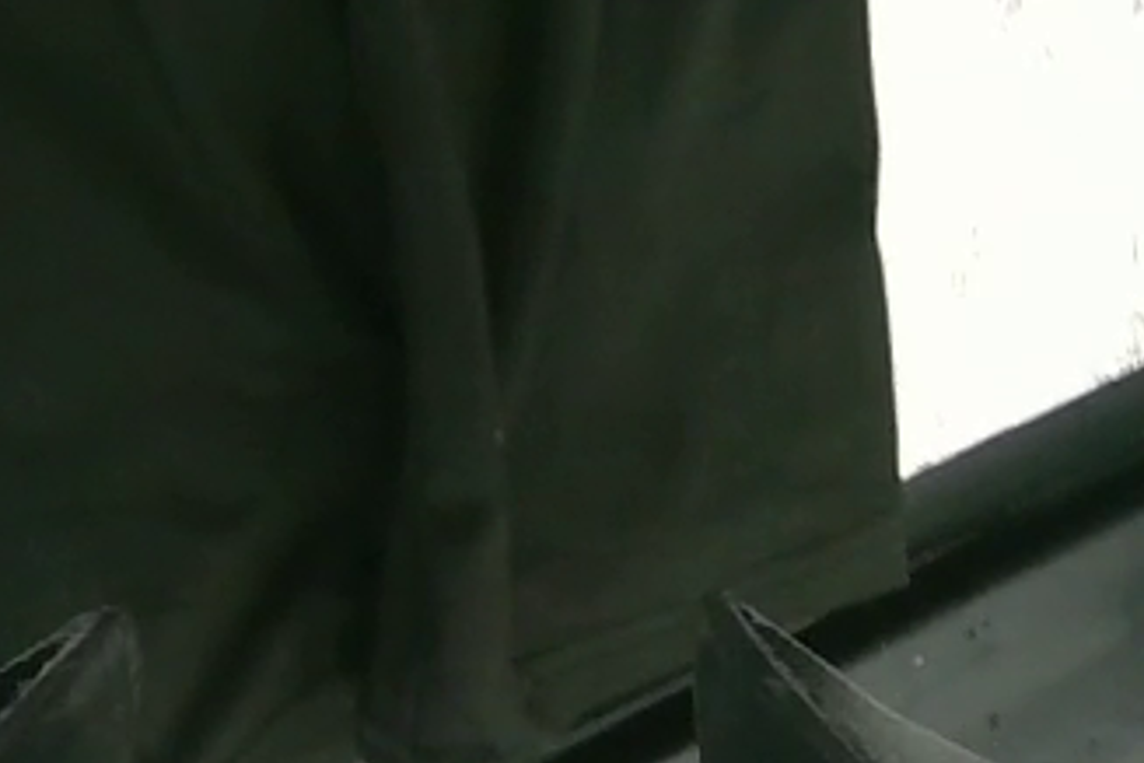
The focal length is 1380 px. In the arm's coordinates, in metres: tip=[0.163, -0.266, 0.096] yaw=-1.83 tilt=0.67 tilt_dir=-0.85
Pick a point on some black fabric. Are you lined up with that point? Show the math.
Black fabric: pixel (278, 78)
Spot straight below the gripper: (206, 435)
Gap right in the image: about 0.012 m
Gap up in the image: about 0.055 m
Image right, in the arm's axes = (cos(yaw), sin(yaw)) = (cos(-1.83), sin(-1.83)) = (-0.256, -0.967)
Image up, in the arm's axes = (-sin(yaw), cos(yaw)) = (0.967, -0.256)
Move = gap right * image right + gap up * image up = 0.012 * (-0.256, -0.967) + 0.055 * (0.967, -0.256) = (0.050, -0.026) m
Goal = tip + move = (0.163, -0.266) + (0.050, -0.026) = (0.213, -0.292) m
Length of the move = sqrt(0.050^2 + (-0.026)^2) = 0.056 m
Lined up (within 0.02 m)? 0.056 >= 0.02, so no
